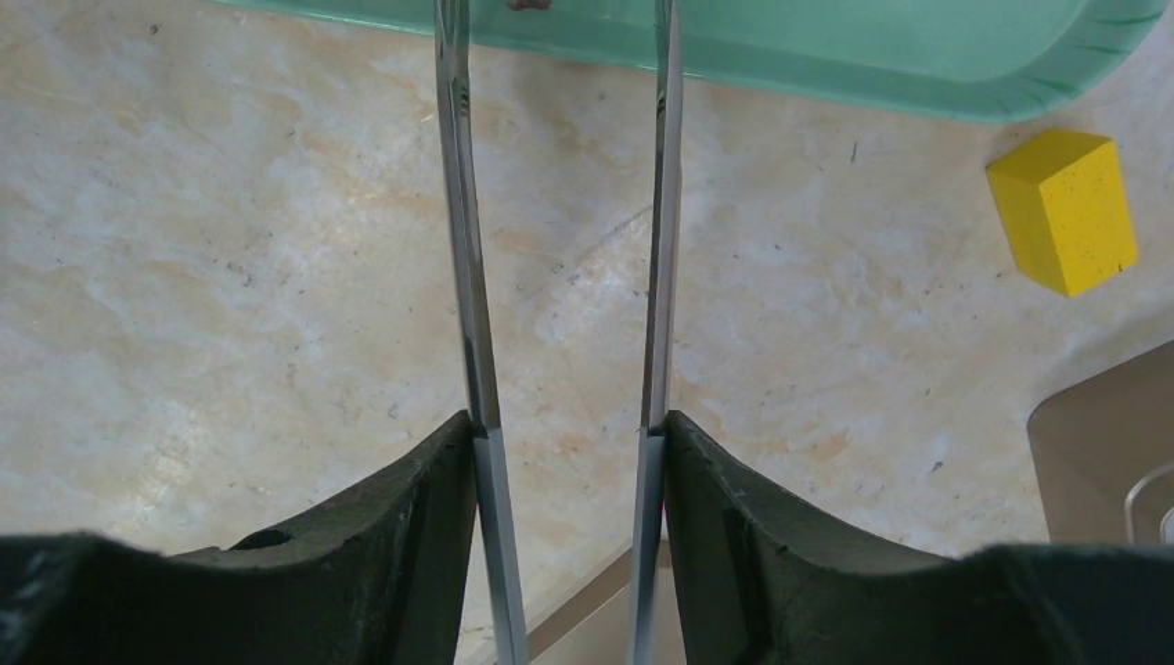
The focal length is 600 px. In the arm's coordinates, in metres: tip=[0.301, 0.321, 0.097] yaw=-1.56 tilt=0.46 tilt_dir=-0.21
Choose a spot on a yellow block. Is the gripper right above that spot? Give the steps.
Yellow block: at (1058, 186)
Where the gripper would land: (552, 307)
Offset right in the image ≈ 0.161 m
Offset up in the image ≈ 0.047 m
Image right, in the arm's axes = (cos(yaw), sin(yaw)) = (cos(-1.56), sin(-1.56)) = (0.011, -1.000)
Image up, in the arm's axes = (-sin(yaw), cos(yaw)) = (1.000, 0.011)
Move = offset right * image right + offset up * image up = 0.161 * (0.011, -1.000) + 0.047 * (1.000, 0.011) = (0.049, -0.160) m
Target = tip + move = (0.301, 0.321) + (0.049, -0.160) = (0.350, 0.161) m
Length of the move = sqrt(0.049^2 + (-0.160)^2) = 0.167 m
Lined up (within 0.02 m)? 0.167 >= 0.02, so no
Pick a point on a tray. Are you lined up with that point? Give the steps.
Tray: at (985, 61)
Where the gripper would land: (552, 307)
Offset right in the image ≈ 0.139 m
Offset up in the image ≈ 0.084 m
Image right, in the arm's axes = (cos(yaw), sin(yaw)) = (cos(-1.56), sin(-1.56)) = (0.011, -1.000)
Image up, in the arm's axes = (-sin(yaw), cos(yaw)) = (1.000, 0.011)
Move = offset right * image right + offset up * image up = 0.139 * (0.011, -1.000) + 0.084 * (1.000, 0.011) = (0.086, -0.138) m
Target = tip + move = (0.301, 0.321) + (0.086, -0.138) = (0.387, 0.183) m
Length of the move = sqrt(0.086^2 + (-0.138)^2) = 0.163 m
Lined up (within 0.02 m)? 0.163 >= 0.02, so no
